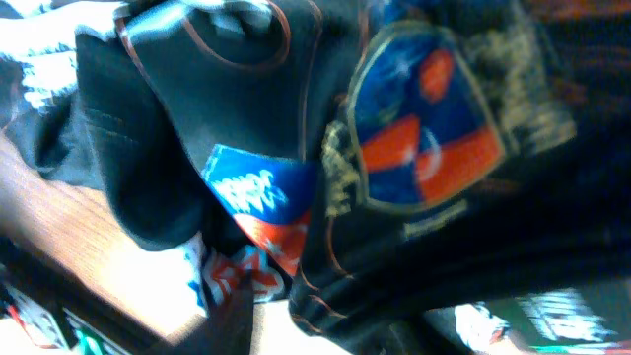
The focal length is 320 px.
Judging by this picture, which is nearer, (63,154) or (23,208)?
(63,154)

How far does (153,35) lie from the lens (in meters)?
0.067

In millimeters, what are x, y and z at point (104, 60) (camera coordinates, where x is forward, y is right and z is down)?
(71, -47, -26)

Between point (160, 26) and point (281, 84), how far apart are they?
30 mm

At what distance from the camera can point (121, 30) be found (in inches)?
2.77

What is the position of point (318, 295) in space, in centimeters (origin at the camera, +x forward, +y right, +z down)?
(6.3, 0.1, 2.4)

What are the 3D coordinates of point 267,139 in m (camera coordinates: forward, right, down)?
(0.063, -0.009, -0.007)

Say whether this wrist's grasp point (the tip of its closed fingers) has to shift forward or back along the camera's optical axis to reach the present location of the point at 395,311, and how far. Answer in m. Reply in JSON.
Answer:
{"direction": "back", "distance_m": 0.035}

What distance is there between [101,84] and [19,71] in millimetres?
56

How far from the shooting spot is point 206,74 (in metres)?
0.065

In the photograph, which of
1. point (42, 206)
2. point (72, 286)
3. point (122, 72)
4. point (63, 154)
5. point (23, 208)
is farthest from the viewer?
point (72, 286)

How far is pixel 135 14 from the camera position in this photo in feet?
0.233

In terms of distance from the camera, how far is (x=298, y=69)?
0.061m

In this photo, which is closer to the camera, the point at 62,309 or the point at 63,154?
the point at 63,154

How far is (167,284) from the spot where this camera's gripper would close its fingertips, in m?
0.150

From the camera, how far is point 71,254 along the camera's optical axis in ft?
0.854

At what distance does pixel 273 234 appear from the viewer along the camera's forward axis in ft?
0.238

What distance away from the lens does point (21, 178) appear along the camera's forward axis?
0.783ft

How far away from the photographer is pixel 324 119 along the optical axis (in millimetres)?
59

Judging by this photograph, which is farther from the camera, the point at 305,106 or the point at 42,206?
the point at 42,206

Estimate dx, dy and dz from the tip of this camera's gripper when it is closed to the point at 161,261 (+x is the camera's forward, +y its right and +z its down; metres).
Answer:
(0.101, -0.093, 0.018)

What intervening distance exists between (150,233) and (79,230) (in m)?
0.203

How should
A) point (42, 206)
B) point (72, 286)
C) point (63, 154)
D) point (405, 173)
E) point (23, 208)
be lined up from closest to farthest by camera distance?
1. point (405, 173)
2. point (63, 154)
3. point (42, 206)
4. point (23, 208)
5. point (72, 286)

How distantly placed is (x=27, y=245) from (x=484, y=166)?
1.295ft

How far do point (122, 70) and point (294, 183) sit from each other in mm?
48

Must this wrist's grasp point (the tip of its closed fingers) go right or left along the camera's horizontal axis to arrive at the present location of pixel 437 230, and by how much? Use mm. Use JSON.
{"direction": "right", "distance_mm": 19}
